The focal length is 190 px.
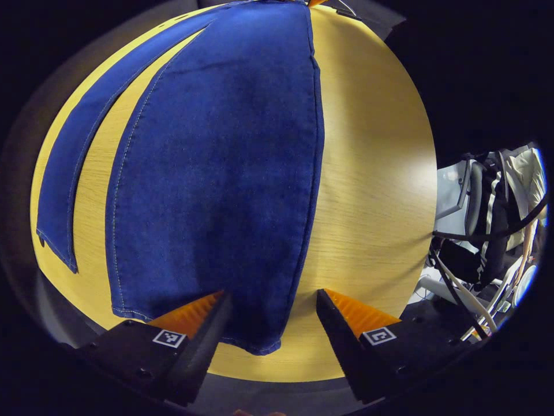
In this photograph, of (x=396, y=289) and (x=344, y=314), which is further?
(x=396, y=289)

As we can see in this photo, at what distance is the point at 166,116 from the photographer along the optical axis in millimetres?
110

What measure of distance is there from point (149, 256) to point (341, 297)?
0.469ft

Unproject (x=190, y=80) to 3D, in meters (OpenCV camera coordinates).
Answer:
(-0.074, -0.130, 0.112)

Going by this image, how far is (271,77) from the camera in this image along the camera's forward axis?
0.117 meters

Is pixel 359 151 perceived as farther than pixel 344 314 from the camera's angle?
Yes

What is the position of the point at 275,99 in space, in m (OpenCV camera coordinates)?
(0.000, -0.092, 0.117)

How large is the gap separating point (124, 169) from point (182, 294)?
4.77 inches

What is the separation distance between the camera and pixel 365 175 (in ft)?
0.419

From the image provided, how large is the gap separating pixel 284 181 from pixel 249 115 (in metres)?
0.061

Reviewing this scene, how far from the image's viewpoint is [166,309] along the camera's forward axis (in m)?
0.108

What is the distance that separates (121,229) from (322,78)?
22.5 cm

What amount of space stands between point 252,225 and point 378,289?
0.409 feet

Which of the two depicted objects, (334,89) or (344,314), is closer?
(344,314)

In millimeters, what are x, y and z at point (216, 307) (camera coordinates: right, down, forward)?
(-37, 70, 95)

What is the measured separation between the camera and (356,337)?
6.3cm

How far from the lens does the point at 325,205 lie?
12.5cm

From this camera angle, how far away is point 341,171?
0.126 m

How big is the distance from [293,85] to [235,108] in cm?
5.4

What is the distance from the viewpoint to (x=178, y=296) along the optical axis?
111mm

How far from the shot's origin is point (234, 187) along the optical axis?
116mm
